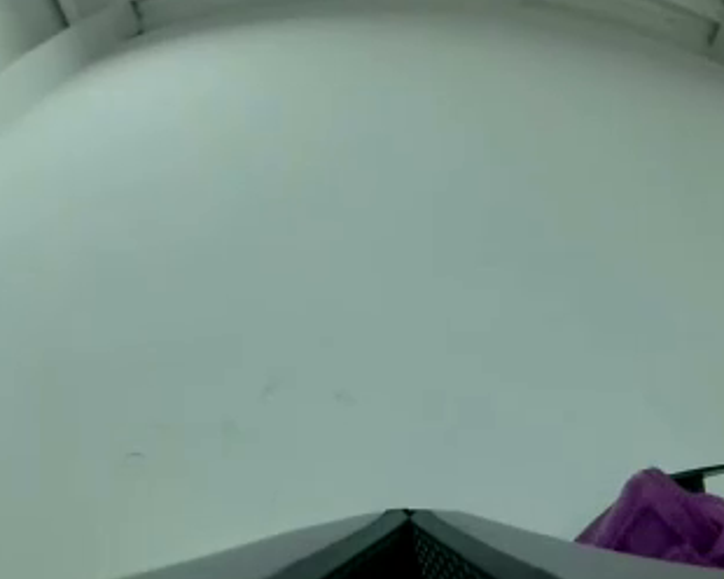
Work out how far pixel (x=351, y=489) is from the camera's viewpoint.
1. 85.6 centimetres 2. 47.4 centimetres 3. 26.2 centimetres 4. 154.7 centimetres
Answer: 3. 26.2 centimetres
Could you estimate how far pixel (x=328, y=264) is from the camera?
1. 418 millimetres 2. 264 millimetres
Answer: 1. 418 millimetres
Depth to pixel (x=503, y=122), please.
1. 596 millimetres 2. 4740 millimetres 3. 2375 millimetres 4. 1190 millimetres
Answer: 1. 596 millimetres
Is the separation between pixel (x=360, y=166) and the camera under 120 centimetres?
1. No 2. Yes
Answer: 2. Yes
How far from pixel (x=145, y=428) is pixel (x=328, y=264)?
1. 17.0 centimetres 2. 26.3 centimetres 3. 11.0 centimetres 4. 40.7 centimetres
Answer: 2. 26.3 centimetres
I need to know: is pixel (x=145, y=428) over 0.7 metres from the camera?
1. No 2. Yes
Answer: 1. No
